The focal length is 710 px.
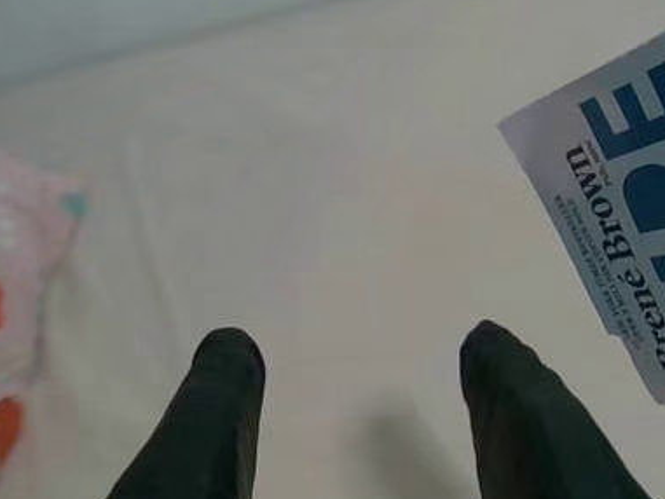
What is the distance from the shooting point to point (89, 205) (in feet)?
2.420

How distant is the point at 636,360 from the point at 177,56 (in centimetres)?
77.5

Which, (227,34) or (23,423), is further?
(227,34)

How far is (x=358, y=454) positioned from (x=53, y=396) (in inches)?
10.22

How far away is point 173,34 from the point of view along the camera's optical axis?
3.126 ft

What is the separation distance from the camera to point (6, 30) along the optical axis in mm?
894

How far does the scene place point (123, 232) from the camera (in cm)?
69.5

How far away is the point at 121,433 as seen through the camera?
0.529 m

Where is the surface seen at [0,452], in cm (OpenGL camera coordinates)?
(-24.5, -15.0, -51.7)

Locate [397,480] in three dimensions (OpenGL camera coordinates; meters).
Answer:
(0.041, -0.147, -0.456)

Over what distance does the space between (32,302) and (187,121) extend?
0.984 feet

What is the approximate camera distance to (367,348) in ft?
1.750

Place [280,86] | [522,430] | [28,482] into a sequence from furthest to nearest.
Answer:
[280,86] > [28,482] > [522,430]

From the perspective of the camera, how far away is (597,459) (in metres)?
0.074

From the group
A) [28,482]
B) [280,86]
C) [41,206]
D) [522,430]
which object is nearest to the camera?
[522,430]

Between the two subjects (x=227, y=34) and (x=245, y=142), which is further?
(x=227, y=34)

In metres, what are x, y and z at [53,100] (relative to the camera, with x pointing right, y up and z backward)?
(-0.356, 0.190, -0.893)

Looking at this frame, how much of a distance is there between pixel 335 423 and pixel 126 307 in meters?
0.232

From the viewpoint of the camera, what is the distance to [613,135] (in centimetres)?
23.3

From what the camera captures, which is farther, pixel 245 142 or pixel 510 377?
pixel 245 142

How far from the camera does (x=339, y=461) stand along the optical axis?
0.474 m

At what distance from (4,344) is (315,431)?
0.254 metres

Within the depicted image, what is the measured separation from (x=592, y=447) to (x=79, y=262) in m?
0.659
